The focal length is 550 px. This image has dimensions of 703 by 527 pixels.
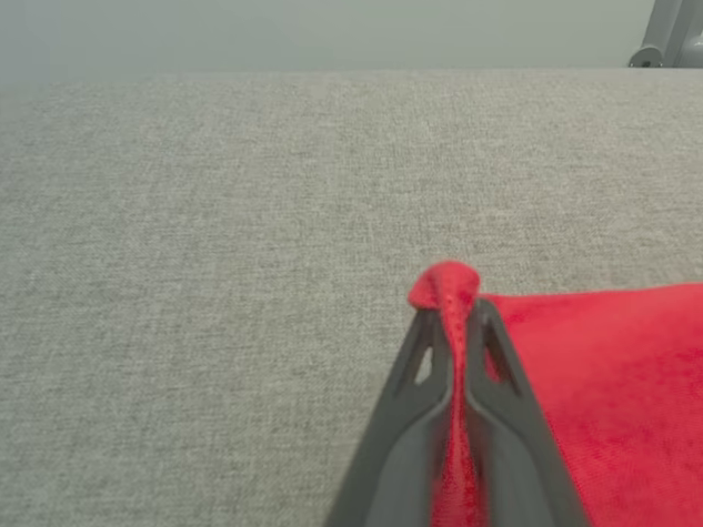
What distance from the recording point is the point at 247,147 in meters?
0.222

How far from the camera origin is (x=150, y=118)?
0.245 meters

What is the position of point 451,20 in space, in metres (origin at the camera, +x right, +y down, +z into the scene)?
(0.100, -0.241, 0.533)

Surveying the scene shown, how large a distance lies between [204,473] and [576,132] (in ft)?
0.606

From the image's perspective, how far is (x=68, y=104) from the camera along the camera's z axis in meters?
0.263

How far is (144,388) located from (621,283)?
0.449ft

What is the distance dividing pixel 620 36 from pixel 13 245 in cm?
56.7

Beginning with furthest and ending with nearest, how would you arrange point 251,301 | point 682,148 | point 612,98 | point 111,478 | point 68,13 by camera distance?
point 68,13 → point 612,98 → point 682,148 → point 251,301 → point 111,478

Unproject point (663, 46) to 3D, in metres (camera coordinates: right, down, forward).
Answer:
(0.334, -0.237, 0.541)

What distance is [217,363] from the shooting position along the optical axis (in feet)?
0.493

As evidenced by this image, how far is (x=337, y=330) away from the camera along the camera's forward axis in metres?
0.153

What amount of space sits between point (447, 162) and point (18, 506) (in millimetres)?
163

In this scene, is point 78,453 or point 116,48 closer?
point 78,453

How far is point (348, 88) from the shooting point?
25.2cm

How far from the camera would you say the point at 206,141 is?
0.226 metres

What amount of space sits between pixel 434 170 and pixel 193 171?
0.089 metres

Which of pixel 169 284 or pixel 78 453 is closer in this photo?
pixel 78 453

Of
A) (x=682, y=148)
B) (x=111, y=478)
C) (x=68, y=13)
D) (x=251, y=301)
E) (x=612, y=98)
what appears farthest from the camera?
(x=68, y=13)

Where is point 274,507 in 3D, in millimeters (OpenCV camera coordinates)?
(-17, 55, 122)

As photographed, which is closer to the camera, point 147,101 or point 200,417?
point 200,417

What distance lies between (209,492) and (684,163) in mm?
196

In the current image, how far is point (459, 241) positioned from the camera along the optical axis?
6.75 inches

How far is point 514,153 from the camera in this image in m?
0.205
